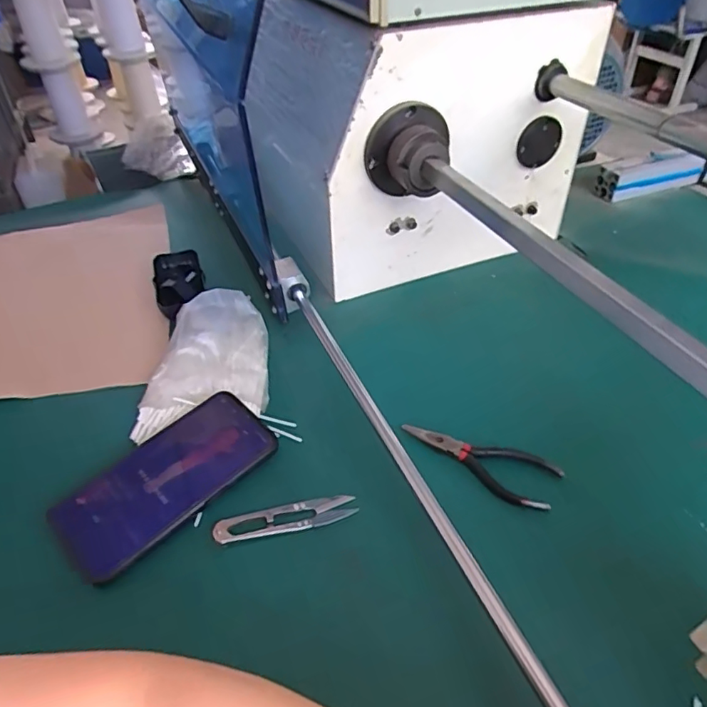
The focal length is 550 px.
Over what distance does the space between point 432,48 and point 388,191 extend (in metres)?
0.133

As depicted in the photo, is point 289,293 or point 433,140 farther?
point 289,293

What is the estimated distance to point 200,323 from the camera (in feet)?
1.747

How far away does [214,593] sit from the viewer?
0.378m

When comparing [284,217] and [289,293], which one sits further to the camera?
[284,217]

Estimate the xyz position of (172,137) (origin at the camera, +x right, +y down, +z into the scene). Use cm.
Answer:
(-77.2, -91.8, 232.6)

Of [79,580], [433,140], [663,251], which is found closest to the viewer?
[79,580]

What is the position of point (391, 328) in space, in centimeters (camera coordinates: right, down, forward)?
(4.3, -2.9, 61.6)

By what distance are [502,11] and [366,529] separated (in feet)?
1.579

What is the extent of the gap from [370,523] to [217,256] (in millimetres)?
466

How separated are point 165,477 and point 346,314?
0.274m

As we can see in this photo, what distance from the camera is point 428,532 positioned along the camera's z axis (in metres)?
0.398

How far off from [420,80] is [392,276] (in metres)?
0.207

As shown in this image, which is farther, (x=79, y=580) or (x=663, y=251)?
(x=663, y=251)

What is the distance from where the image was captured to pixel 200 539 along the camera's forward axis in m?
0.397

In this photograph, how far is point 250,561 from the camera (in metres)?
0.390

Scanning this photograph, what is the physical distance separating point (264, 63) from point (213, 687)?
698mm

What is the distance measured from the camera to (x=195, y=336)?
526 mm

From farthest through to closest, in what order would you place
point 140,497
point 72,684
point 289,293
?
1. point 289,293
2. point 140,497
3. point 72,684

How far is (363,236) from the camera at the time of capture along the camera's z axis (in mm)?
587

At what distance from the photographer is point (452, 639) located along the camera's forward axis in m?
0.358

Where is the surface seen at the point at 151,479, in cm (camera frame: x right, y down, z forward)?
(-15.6, 9.7, 42.3)

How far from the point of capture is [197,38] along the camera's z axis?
249.7cm
